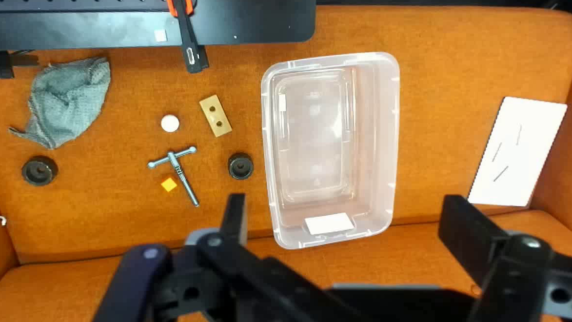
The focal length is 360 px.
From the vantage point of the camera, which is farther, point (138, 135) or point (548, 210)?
point (548, 210)

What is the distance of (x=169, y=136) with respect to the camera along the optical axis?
76.3cm

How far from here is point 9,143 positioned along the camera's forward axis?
27.64 inches

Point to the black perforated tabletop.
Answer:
(259, 16)

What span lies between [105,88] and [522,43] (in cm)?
90.4

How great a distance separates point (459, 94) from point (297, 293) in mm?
863

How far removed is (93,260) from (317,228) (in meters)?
0.520

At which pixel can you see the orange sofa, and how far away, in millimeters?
(429, 108), 828 millimeters

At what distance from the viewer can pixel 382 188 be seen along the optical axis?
2.632ft

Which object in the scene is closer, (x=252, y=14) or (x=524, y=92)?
(x=252, y=14)

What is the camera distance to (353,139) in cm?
83.8

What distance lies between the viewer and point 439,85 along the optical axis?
32.03 inches

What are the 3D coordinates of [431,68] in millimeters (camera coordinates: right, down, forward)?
(319, -205, 797)

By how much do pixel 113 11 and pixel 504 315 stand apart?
1.961 feet

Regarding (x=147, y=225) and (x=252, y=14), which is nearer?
(x=252, y=14)

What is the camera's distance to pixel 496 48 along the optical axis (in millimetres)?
810

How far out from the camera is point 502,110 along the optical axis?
86.1 cm

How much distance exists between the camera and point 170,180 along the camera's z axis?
0.791 metres

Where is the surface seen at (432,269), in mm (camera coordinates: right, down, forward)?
(333, 247, 818)
